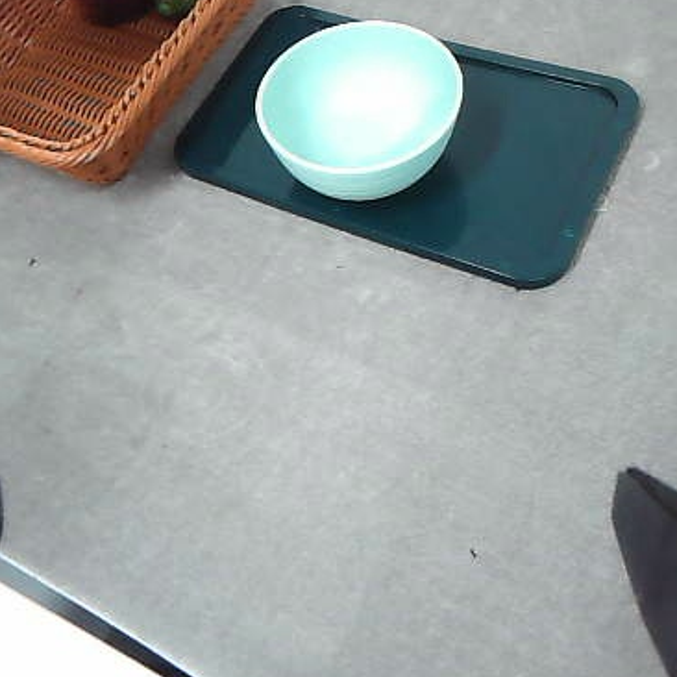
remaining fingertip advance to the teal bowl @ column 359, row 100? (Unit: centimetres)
43.5
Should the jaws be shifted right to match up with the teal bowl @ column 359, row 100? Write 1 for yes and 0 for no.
1
